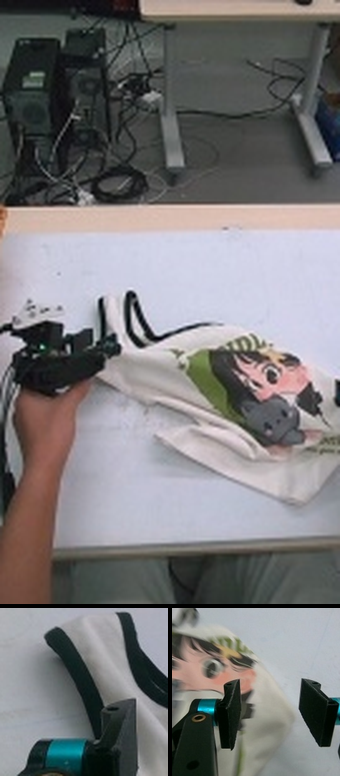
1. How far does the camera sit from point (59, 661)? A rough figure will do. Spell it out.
Twenty-one centimetres
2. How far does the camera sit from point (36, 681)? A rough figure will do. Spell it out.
Nineteen centimetres
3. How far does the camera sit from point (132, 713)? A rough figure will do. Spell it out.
Eleven centimetres
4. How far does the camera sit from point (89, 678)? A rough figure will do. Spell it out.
Nineteen centimetres
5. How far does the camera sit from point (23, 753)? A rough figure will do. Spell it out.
Sixteen centimetres
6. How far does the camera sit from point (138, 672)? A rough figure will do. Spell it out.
Twenty centimetres
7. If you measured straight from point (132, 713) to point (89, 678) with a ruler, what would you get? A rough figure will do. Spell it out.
Eight centimetres
